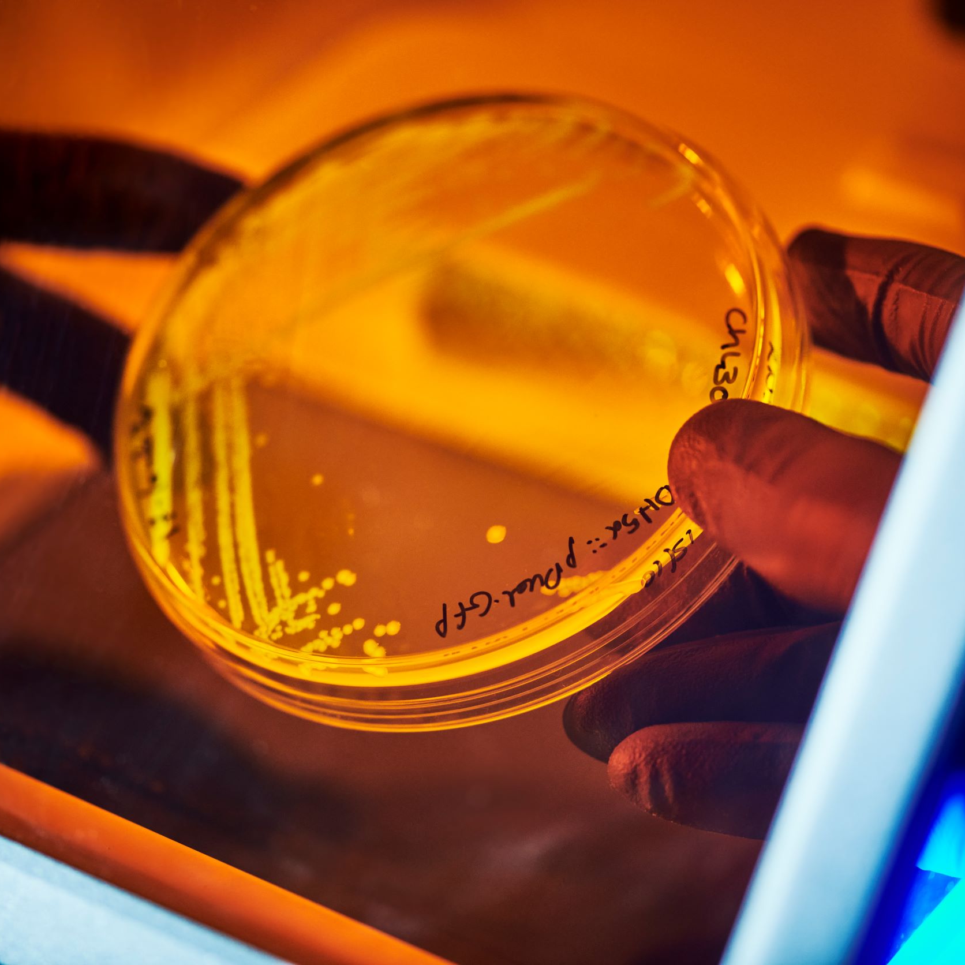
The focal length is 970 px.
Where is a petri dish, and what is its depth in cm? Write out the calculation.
Position in the image: (445, 408)
Edges: (191, 634), (724, 177)
Size in pixels = √((724 − 191)² + (634 − 177)²) = 702 px
Physical size ≈ 9.2 cm
Distance from the camera = focal length × physical size ÷ size in pixels = 970 × 9.2 ÷ 702 = 12.7 cm
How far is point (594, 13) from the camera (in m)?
0.126
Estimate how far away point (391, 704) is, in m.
0.125
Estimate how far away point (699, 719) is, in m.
0.114
